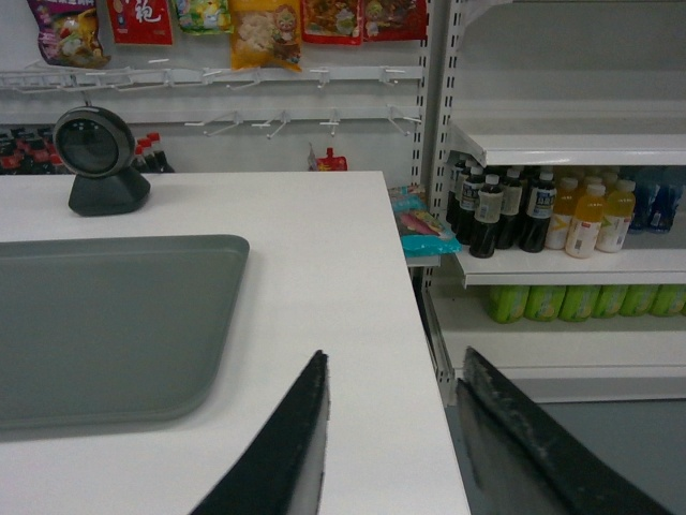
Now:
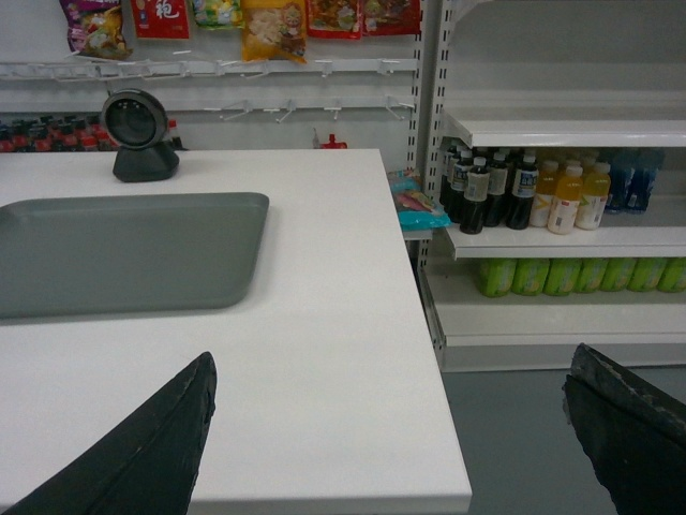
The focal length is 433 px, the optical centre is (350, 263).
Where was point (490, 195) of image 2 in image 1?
[503, 216]
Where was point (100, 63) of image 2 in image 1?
[74, 72]
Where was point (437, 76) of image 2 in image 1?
[445, 85]
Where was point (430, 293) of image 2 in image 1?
[436, 319]
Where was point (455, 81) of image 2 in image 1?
[463, 90]
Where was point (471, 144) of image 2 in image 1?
[483, 162]
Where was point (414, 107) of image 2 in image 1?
[419, 119]
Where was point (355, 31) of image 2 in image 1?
[355, 36]
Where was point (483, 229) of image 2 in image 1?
[495, 252]
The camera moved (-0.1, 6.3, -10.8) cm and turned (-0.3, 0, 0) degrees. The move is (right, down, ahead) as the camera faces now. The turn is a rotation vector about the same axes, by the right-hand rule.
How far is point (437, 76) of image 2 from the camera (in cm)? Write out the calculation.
Match in image 1: (445, 85)
Lens distortion: small
With the camera's turn undone = (445, 85) rotated by (0.3, 0, 0) degrees = (445, 82)
Disparity in x = 445 - 437 = 8 px, too small to triangulate
Depth by eye ~ 129.0 cm
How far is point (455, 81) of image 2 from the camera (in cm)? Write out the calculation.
Match in image 1: (463, 90)
Lens distortion: small
With the camera's turn undone = (463, 90) rotated by (0.3, 0, 0) degrees = (463, 87)
Disparity in x = 463 - 455 = 8 px, too small to triangulate
Depth by eye ~ 129.5 cm
